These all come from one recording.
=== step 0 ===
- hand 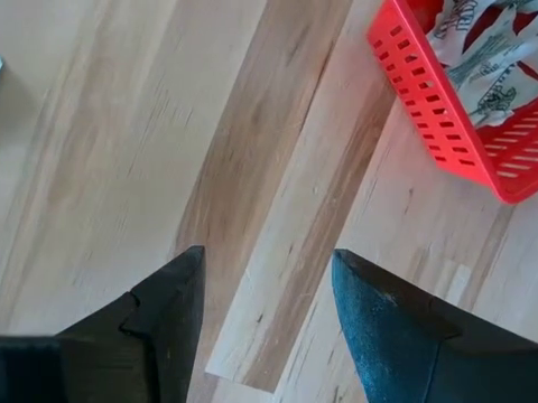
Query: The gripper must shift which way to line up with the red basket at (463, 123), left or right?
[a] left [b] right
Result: [b] right
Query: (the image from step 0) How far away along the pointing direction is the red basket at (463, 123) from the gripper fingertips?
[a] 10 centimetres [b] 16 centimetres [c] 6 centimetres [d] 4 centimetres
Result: [c] 6 centimetres
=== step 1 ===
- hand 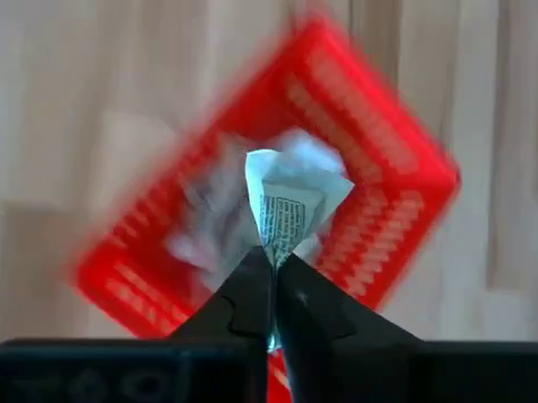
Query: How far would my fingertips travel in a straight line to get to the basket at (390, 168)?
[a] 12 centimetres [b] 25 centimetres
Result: [a] 12 centimetres
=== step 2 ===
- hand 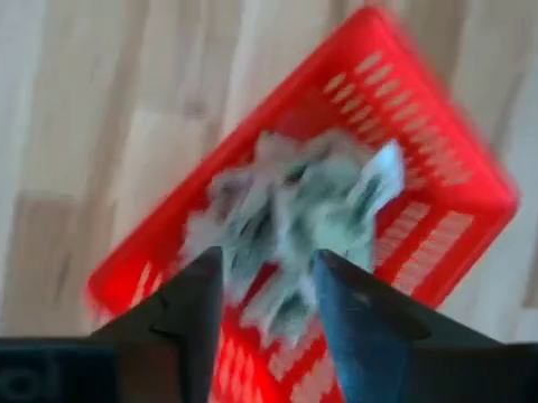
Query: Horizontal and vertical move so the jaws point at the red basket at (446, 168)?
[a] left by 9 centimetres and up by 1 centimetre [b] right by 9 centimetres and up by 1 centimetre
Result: [b] right by 9 centimetres and up by 1 centimetre
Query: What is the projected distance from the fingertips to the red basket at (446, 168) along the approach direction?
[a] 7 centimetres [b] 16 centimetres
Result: [a] 7 centimetres
